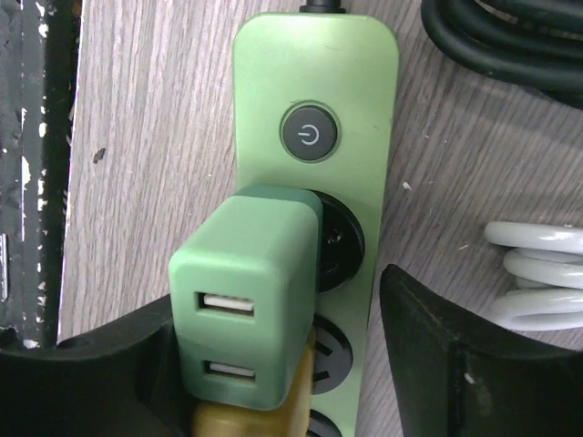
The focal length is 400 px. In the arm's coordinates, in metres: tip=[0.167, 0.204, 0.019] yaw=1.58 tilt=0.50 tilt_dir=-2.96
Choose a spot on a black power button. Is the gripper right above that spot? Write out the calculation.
Black power button: pixel (309, 134)
Spot straight below the gripper: (303, 271)
Offset right in the image ~ 0.003 m
Offset up in the image ~ 0.054 m
Image right, in the arm's axes = (cos(yaw), sin(yaw)) = (cos(1.58), sin(1.58)) = (-0.009, 1.000)
Image up, in the arm's axes = (-sin(yaw), cos(yaw)) = (-1.000, -0.009)
Move = offset right * image right + offset up * image up = 0.003 * (-0.009, 1.000) + 0.054 * (-1.000, -0.009) = (-0.054, 0.003) m
Goal = tip + move = (0.167, 0.204) + (-0.054, 0.003) = (0.113, 0.207) m
Length of the move = sqrt((-0.054)**2 + 0.003**2) = 0.054 m
Lined up (within 0.02 m)? 0.054 >= 0.02, so no
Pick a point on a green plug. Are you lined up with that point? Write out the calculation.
Green plug: pixel (244, 264)
Spot straight below the gripper: (303, 271)
Offset right in the image ~ -0.006 m
Offset up in the image ~ 0.035 m
Image right, in the arm's axes = (cos(yaw), sin(yaw)) = (cos(1.58), sin(1.58)) = (-0.009, 1.000)
Image up, in the arm's axes = (-sin(yaw), cos(yaw)) = (-1.000, -0.009)
Move = offset right * image right + offset up * image up = -0.006 * (-0.009, 1.000) + 0.035 * (-1.000, -0.009) = (-0.035, -0.006) m
Goal = tip + move = (0.167, 0.204) + (-0.035, -0.006) = (0.132, 0.198) m
Length of the move = sqrt((-0.035)**2 + (-0.006)**2) = 0.036 m
Lined up (within 0.02 m)? 0.036 >= 0.02, so no
